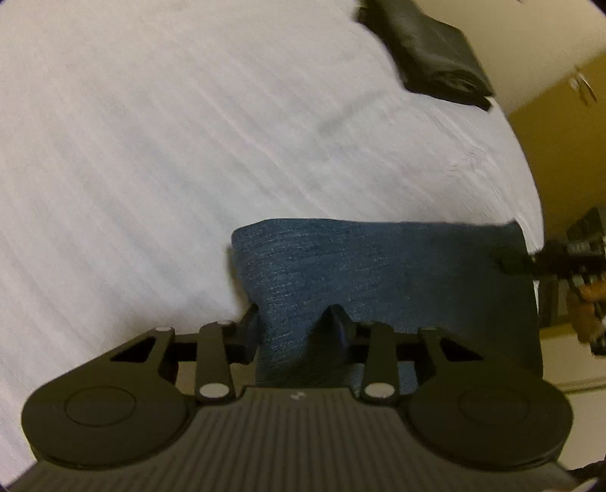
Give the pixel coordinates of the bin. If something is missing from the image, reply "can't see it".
can't see it
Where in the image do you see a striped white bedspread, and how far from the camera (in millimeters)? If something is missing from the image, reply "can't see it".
x=152, y=151, 184 millimeters
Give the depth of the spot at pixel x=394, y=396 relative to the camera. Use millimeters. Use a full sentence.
The camera is separated from the spot at pixel x=394, y=396 by 61 millimeters.
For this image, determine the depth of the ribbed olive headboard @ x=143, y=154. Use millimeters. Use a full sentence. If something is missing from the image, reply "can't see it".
can't see it
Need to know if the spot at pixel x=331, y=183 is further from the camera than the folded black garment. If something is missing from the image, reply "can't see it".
No.
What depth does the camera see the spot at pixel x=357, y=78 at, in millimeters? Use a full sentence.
The z-distance from the camera to the spot at pixel x=357, y=78 is 320 millimeters.
